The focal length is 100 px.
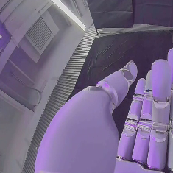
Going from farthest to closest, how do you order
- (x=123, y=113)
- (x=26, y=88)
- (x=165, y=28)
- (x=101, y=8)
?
1. (x=26, y=88)
2. (x=101, y=8)
3. (x=165, y=28)
4. (x=123, y=113)

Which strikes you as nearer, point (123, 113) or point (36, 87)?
point (123, 113)

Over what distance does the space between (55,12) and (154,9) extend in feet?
5.540

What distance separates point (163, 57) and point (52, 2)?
1.669m

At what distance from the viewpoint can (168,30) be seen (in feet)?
2.689

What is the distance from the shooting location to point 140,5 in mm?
880

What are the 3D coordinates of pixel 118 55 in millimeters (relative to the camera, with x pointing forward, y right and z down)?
(1007, 331, -268)

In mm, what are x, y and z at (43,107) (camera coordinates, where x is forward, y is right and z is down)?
(1309, -593, 205)

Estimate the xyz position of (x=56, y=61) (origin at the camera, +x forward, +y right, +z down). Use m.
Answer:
(1.660, -0.506, -0.334)

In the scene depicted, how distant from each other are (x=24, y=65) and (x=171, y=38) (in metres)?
2.003

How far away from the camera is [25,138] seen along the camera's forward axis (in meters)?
1.210

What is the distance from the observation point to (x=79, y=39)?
67.64 inches

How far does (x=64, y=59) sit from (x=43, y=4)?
30.96 inches

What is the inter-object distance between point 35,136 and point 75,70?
0.837m

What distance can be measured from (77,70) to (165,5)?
1.171 metres

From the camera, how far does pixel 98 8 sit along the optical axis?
1.142 metres

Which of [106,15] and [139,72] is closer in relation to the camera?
[139,72]

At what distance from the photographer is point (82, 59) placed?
1323mm

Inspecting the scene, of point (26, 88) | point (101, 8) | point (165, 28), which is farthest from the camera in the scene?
point (26, 88)

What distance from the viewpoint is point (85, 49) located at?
142.1 cm

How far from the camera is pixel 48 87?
146.4cm

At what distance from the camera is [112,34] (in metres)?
1.271

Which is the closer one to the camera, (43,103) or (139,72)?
(139,72)
